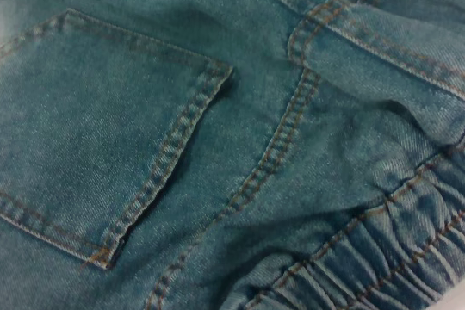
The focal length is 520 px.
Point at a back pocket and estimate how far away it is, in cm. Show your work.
Pixel: (78, 133)
Opposite edges: (11, 223), (126, 30)
Size in pixels = √((126 - 11)² + (223 - 30)²) = 225 px
True size ≈ 11.1 cm
Distance = focal length · true size / size in pixels = 520 · 11.1 / 225 = 25.7 cm
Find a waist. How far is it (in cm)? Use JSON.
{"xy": [362, 271], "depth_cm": 19.6}
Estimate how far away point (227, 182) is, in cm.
22.7
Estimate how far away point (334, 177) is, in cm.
21.1
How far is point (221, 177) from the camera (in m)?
0.228
